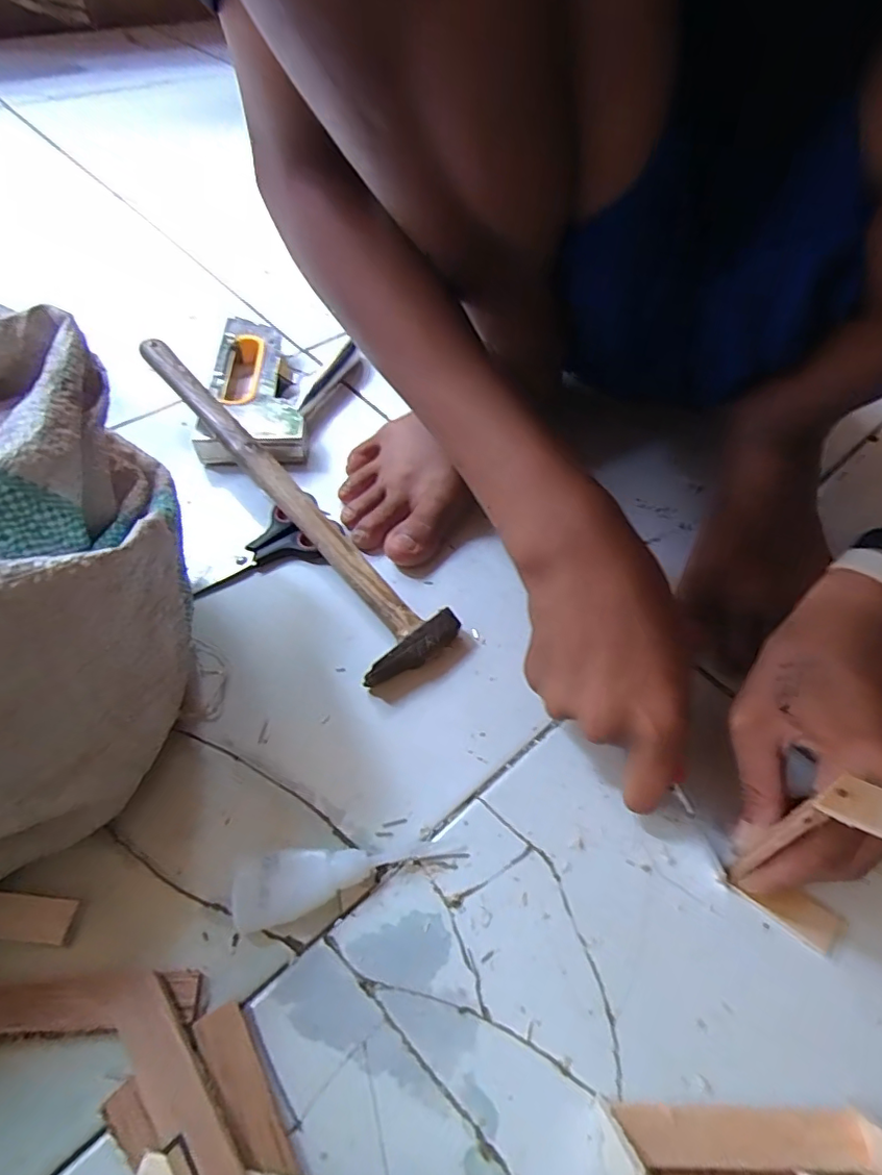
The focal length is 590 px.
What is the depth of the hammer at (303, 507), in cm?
40.7
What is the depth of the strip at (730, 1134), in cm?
22.8
